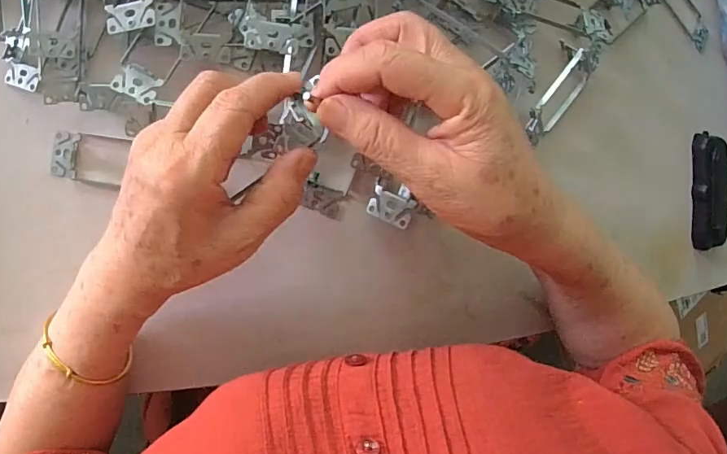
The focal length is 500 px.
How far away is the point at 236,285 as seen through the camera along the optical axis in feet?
1.14

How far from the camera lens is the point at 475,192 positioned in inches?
9.29

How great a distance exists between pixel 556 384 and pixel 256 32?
0.898 feet

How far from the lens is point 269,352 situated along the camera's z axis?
360mm

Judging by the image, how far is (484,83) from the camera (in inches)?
9.01

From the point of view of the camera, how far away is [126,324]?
257mm

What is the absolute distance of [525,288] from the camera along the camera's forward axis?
1.311 feet

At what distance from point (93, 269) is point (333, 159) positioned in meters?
0.18

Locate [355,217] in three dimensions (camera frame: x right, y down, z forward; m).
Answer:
(-0.006, -0.007, 0.362)

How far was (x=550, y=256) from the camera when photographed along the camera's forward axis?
263mm

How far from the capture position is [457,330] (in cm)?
39.1

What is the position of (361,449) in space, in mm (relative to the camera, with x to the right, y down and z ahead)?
(4, 111, 237)

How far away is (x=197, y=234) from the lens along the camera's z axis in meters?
0.24

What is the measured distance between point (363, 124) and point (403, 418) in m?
0.15

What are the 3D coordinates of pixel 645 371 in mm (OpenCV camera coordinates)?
(217, 93, 315)
